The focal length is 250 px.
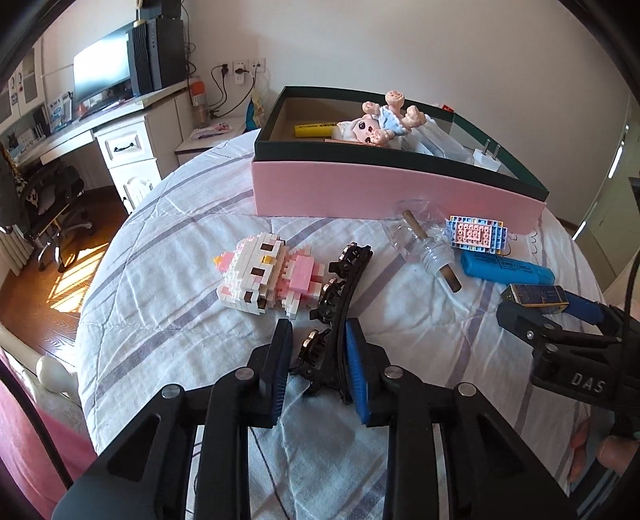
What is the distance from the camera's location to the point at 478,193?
161 mm

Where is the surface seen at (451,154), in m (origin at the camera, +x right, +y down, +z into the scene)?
(0.109, -0.087, 0.161)

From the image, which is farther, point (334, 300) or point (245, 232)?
point (245, 232)

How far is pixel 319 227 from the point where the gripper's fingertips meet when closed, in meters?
0.073

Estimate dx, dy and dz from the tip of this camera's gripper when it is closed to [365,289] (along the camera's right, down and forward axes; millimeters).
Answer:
(30, -20, 9)

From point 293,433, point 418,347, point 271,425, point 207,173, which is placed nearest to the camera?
point 271,425

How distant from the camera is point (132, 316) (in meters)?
0.113

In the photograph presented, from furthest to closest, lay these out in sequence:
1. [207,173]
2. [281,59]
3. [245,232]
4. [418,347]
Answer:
[281,59] → [207,173] → [245,232] → [418,347]

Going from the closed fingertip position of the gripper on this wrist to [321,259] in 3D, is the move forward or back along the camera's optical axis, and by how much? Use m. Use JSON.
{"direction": "forward", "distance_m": 0.023}

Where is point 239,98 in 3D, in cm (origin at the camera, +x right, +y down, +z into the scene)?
(-40.1, -87.6, 104.7)

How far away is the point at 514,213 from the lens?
0.174 meters

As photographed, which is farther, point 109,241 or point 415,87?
point 109,241

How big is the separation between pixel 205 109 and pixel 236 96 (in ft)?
0.596

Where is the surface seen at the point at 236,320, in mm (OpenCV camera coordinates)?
(-41, 29, 121)

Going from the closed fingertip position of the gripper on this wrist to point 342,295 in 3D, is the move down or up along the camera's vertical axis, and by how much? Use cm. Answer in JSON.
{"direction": "up", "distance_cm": 1.8}

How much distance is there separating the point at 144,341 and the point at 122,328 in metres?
0.020

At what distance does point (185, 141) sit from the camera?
940 mm

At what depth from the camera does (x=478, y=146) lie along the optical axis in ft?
0.858

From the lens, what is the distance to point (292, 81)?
101.1 centimetres

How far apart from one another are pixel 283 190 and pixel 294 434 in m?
0.146

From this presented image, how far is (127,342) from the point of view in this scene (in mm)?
102

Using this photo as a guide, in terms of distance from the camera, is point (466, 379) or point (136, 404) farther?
point (466, 379)

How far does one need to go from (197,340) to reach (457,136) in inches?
16.84

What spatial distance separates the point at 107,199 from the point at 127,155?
3.376 feet

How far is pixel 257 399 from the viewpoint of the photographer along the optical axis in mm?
67

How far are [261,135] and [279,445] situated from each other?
182mm

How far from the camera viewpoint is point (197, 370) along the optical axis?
10.0 centimetres
